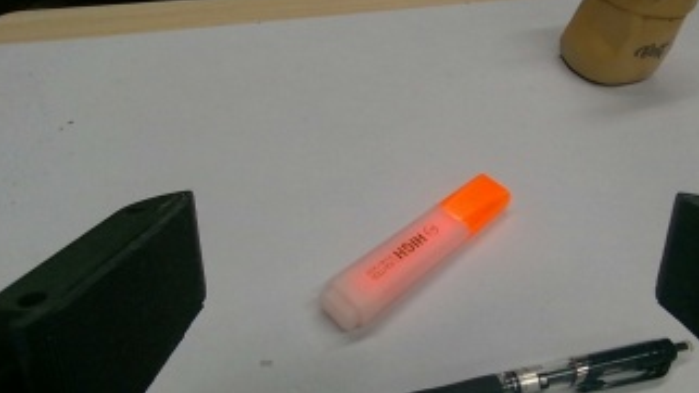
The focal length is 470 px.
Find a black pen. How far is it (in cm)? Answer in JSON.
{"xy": [530, 378], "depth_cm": 19.3}
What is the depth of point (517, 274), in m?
0.239
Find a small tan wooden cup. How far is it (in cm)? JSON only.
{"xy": [628, 18], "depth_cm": 34.1}
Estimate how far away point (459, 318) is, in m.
0.218
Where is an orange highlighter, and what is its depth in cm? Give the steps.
Pixel: (417, 255)
Opposite edges: (400, 232), (431, 271)
Apparent size = √((431 - 400)² + (271 - 232)²) = 50 px
True size ≈ 2.4 cm
Depth = focal length · true size / apparent size = 470 · 2.4 / 50 = 22.6 cm
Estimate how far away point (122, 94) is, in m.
0.300
